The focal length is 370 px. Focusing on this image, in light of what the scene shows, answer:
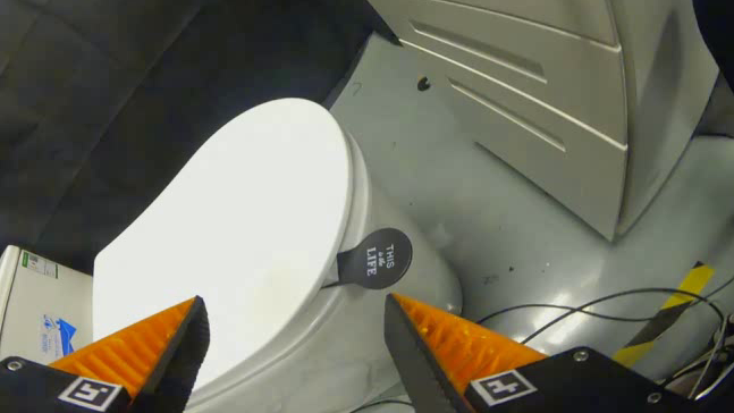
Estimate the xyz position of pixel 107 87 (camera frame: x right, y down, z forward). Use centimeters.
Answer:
(-67.5, -33.7, 75.1)

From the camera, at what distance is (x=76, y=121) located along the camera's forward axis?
0.746 m

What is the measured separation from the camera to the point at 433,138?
80.3cm

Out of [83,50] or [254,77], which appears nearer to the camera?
[83,50]

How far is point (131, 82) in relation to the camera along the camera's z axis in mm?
781

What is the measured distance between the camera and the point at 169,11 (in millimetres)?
744

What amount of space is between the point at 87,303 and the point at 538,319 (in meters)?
0.682

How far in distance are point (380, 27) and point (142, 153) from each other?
0.916 m

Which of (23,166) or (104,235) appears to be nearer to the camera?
(23,166)

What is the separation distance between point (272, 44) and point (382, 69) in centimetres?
33.8

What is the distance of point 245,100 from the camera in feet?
3.273

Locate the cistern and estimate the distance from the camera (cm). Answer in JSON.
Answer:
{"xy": [24, 314], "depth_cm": 30.8}

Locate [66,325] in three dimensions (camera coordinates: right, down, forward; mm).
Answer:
(-389, 212, 362)

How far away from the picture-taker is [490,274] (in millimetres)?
611

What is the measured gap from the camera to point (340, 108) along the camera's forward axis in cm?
104.9

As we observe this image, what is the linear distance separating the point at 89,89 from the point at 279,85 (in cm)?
56.6

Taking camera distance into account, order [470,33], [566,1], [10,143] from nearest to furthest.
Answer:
[566,1] → [470,33] → [10,143]

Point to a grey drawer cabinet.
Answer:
[529,20]

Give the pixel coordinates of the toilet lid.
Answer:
(245, 212)

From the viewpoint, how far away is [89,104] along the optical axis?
2.442 feet
